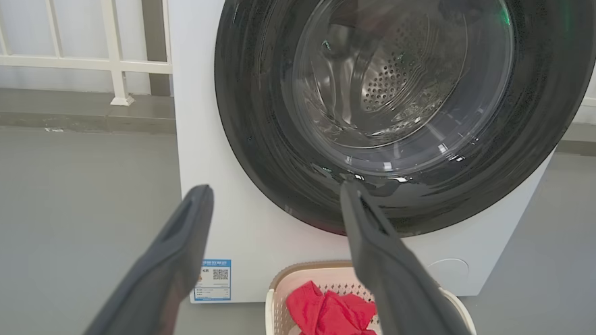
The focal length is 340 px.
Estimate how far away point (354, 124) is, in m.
0.495
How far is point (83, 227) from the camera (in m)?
0.761
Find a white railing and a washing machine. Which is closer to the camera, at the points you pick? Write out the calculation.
White railing: pixel (115, 65), depth ~ 116.4 cm
Washing machine: pixel (391, 22), depth ~ 42.9 cm
Depths: 42.9 < 116.4
Closer to the camera: washing machine
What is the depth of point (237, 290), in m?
0.584
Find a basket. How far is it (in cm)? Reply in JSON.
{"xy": [331, 274], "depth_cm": 56.2}
